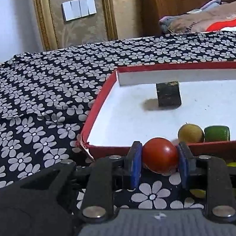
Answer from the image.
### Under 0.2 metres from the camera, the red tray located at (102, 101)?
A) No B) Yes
A)

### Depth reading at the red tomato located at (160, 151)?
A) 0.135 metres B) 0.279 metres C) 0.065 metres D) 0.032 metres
A)

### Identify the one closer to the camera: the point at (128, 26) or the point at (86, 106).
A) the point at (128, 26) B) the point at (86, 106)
B)

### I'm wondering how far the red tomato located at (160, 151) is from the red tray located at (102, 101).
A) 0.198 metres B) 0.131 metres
A)

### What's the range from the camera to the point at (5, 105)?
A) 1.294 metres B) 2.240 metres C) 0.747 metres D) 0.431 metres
D)

